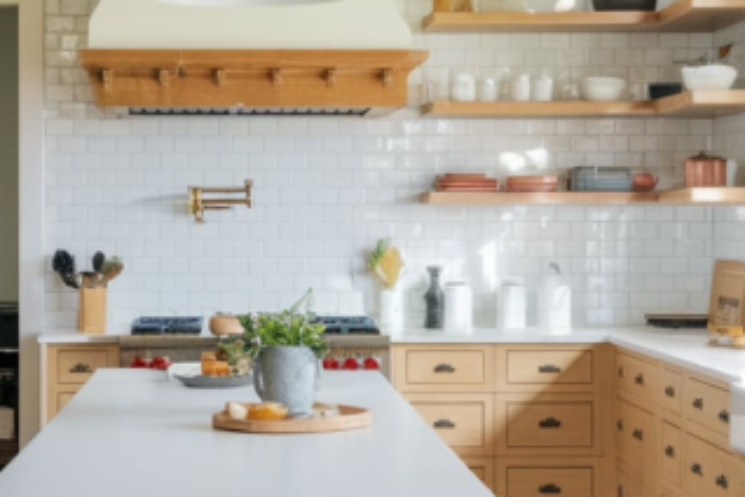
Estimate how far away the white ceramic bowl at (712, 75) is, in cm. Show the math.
Endpoints: (681, 77), (737, 75)
Real size ≈ 26.4 cm
Apparent size = √((737 - 681)² + (77 - 75)²) = 56 px
Focal length ≈ 1270 px
Distance = focal length × real size / apparent size = 1270 × 26.4 / 56 = 598.7 cm
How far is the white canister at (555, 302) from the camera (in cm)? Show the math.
Endpoints: (554, 263), (554, 332)
Real size ≈ 34.9 cm
Apparent size = 332 - 263 = 69 px
Distance = focal length × real size / apparent size = 1270 × 34.9 / 69 = 642.4 cm
